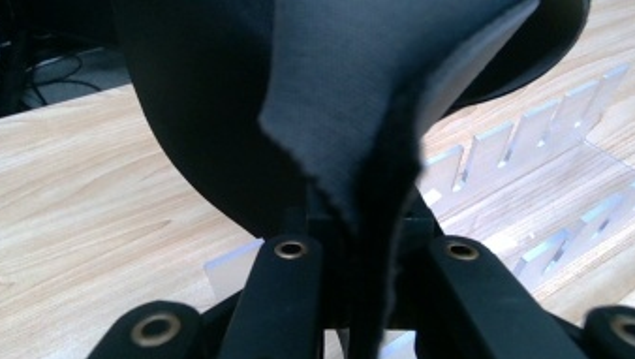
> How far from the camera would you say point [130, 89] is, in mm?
359 mm
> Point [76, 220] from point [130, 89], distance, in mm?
146 mm
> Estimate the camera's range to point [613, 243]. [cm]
25 cm
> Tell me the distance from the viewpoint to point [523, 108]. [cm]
34 cm
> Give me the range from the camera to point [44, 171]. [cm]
29 cm
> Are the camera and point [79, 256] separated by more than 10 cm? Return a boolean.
True
